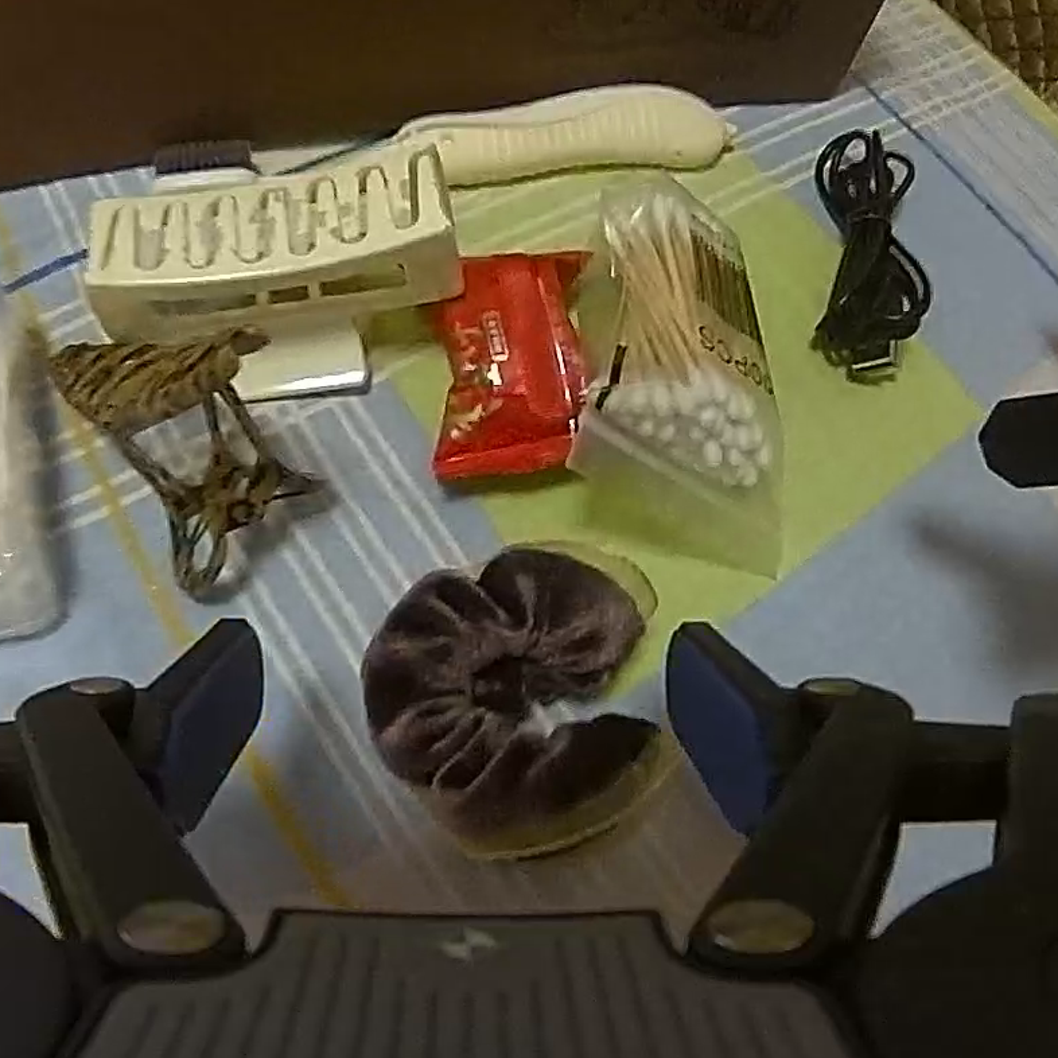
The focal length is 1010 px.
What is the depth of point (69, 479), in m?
0.23
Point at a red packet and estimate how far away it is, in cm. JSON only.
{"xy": [506, 330], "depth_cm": 23.5}
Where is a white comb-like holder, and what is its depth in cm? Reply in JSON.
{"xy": [350, 238], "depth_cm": 21.8}
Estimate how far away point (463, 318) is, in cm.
23.8
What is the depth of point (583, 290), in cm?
24.9
